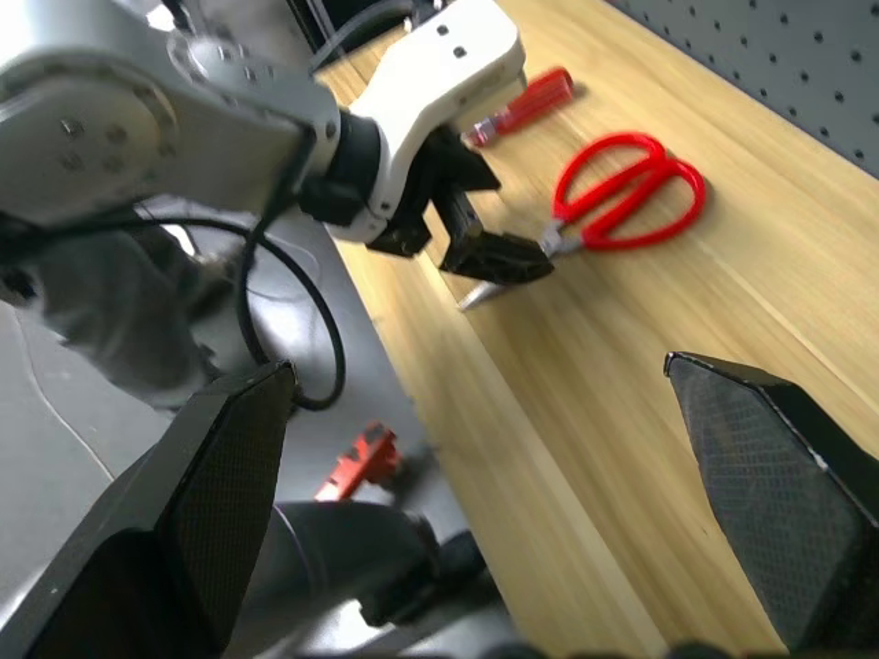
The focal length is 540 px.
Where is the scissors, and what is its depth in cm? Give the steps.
Position in the image: (657, 168)
Edges: (553, 198), (705, 182)
Apparent size = √((705 - 553)² + (198 - 182)²) = 153 px
Actual size ≈ 8.9 cm
Distance from the camera = focal length · actual size / apparent size = 540 · 8.9 / 153 = 31.4 cm
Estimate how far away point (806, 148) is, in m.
0.318
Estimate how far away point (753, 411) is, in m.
0.077
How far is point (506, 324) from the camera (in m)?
0.318
